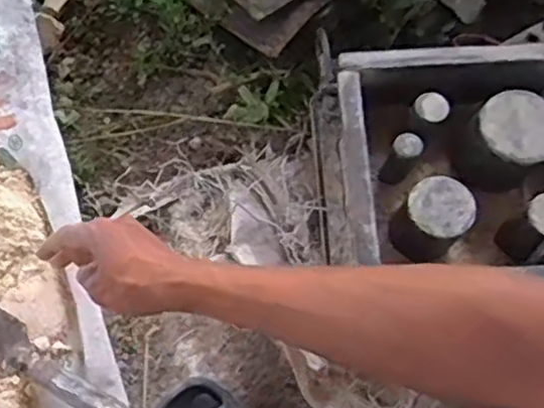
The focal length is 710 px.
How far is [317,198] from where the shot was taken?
777 millimetres

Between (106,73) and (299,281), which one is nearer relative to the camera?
(299,281)

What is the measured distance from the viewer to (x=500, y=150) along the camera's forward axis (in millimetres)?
702

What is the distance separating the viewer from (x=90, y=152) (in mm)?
781

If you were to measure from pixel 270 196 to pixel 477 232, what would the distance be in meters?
0.208

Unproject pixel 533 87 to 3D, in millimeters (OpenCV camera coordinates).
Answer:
(251, -114, 743)

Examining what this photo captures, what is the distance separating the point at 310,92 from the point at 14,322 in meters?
0.418

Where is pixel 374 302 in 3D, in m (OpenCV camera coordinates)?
(0.053, 0.053, 0.390)

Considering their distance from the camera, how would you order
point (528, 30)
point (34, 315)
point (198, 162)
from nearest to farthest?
1. point (34, 315)
2. point (198, 162)
3. point (528, 30)

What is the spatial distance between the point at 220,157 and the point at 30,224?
0.721 ft

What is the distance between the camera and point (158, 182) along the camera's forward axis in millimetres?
776

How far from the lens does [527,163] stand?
0.700 meters

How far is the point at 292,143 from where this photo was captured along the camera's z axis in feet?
2.687

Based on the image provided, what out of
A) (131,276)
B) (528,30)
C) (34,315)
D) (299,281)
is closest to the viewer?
(299,281)

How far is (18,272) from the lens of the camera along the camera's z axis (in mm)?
717

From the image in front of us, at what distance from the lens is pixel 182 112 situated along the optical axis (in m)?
0.811

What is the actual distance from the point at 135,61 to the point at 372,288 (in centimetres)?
52.2

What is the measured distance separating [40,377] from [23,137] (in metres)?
0.262

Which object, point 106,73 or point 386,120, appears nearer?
point 386,120

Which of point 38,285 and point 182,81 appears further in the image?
point 182,81

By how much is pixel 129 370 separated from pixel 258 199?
227mm

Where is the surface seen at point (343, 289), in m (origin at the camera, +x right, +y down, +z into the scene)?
(0.038, 0.048, 0.404)

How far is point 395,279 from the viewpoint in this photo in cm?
39.4
